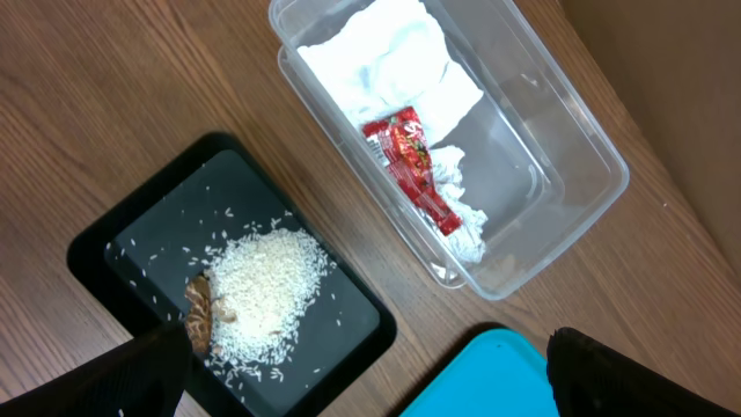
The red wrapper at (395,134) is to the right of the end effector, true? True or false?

true

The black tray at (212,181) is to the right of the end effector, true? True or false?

false

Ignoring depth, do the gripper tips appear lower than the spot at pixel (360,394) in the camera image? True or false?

False.

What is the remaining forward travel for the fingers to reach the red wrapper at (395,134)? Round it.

Roughly 30 cm.

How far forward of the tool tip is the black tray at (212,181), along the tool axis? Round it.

About 29 cm, forward only.

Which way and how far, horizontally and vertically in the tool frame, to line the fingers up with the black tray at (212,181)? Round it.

It's 16 cm left and 7 cm down.

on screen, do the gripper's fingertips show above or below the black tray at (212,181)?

In the frame, the gripper's fingertips are below the black tray at (212,181).

